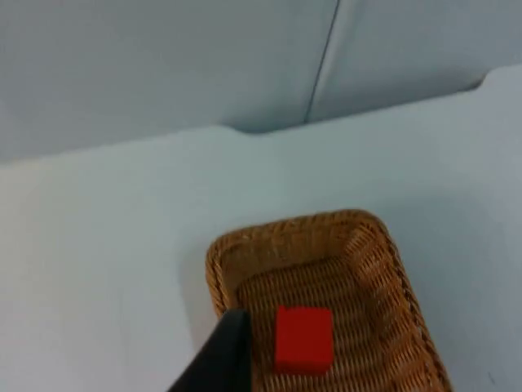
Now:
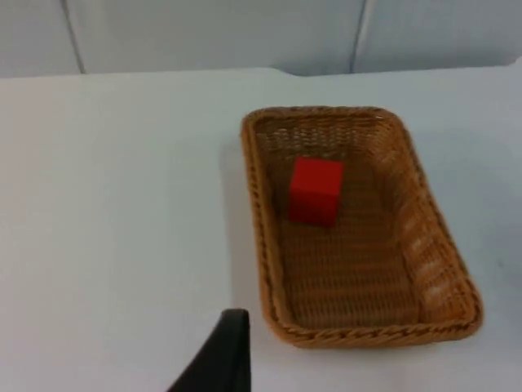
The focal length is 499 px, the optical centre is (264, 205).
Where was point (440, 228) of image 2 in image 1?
[442, 382]
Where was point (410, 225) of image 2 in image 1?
[406, 366]
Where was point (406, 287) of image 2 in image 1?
out of view
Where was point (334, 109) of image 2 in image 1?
[309, 219]
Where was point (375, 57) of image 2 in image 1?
[336, 96]
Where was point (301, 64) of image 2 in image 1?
[254, 116]
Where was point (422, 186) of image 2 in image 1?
[415, 322]
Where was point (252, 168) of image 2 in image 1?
hidden
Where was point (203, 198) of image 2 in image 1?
[170, 346]
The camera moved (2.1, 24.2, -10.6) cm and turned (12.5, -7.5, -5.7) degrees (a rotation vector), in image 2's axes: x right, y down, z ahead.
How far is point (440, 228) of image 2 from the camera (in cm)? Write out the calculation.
Same point in image 1: (442, 382)
Lens distortion: small
Without the rotation = (442, 382) rotated by (-12.5, 7.5, 5.7) degrees = (519, 558)
Shift in y = 558 - 228 = 330 px
Pixels from centre = 558 - 205 = 353 px
Depth = (focal length × move down - pixels from centre × move ahead) / shift = (499 × 24.2 - 353 × (-10.6)) / 330 = (12075.8 - (-3741.8)) / 330 = 15817.6 / 330 = 47.9 cm
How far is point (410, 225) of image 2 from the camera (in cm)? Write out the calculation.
Same point in image 1: (406, 366)
Lens distortion: small
Without the rotation = (406, 366) rotated by (-12.5, 7.5, 5.7) degrees = (474, 529)
Shift in y = 529 - 225 = 304 px
Pixels from centre = 529 - 205 = 324 px
Depth = (focal length × move down - pixels from centre × move ahead) / shift = (499 × 24.2 - 324 × (-10.6)) / 304 = (12075.8 - (-3434.4)) / 304 = 15510.2 / 304 = 51.0 cm
